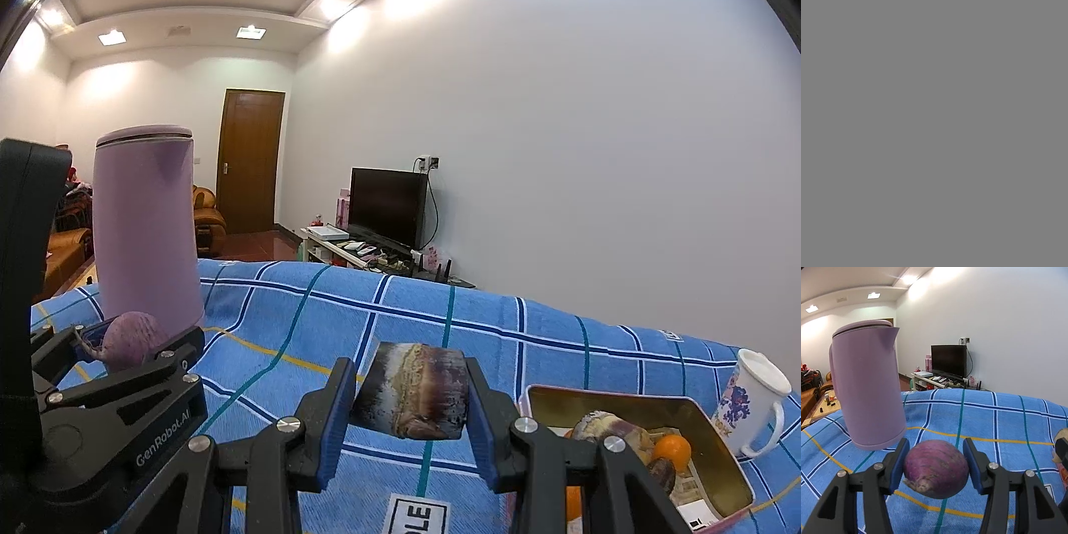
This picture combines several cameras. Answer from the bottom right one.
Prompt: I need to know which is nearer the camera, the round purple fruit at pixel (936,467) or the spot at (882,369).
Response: The round purple fruit at pixel (936,467), it seems.

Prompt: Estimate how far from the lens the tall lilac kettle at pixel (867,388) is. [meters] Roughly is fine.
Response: 0.19 meters, roughly.

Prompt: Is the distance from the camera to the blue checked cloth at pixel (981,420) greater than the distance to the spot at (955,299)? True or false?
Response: false

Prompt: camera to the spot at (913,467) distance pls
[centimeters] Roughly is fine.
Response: Approximately 8 centimeters.

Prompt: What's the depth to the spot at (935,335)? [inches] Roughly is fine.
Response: Roughly 86 inches from the viewpoint.

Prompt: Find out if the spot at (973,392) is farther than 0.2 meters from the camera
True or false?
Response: true

